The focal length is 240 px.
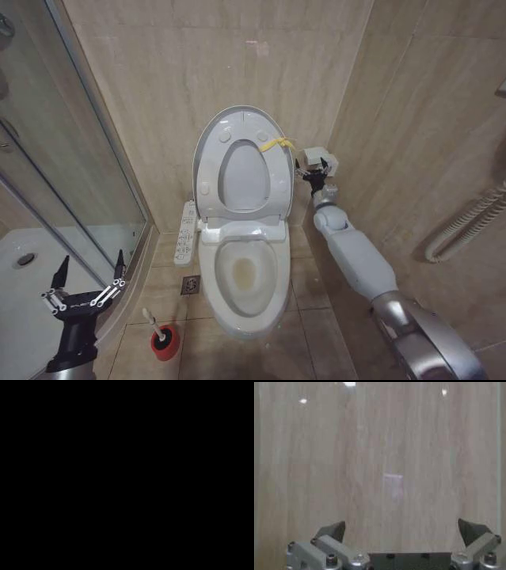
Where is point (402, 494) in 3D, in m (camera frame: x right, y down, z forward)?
(0.053, 0.032, 0.556)

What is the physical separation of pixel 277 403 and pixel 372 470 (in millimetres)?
248

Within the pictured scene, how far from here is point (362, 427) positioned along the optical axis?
1.846 feet

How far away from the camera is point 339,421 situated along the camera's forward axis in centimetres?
56.2

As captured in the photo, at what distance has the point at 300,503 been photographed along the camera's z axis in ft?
1.807

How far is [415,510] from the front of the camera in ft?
1.825

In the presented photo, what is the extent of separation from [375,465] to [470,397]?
0.266 metres

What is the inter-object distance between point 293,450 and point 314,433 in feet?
0.182

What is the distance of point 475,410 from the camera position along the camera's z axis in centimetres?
56.0

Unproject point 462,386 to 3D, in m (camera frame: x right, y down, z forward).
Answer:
(0.205, -0.167, 0.564)

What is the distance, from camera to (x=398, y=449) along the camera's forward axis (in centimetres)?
55.8

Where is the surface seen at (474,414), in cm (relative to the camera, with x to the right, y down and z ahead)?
(23.2, -11.4, 56.0)

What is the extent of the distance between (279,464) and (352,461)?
0.537ft

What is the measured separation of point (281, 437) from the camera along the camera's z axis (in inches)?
21.46

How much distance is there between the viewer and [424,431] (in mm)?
560

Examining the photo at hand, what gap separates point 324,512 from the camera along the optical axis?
550 mm

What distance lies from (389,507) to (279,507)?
0.248 meters

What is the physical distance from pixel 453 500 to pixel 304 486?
353mm
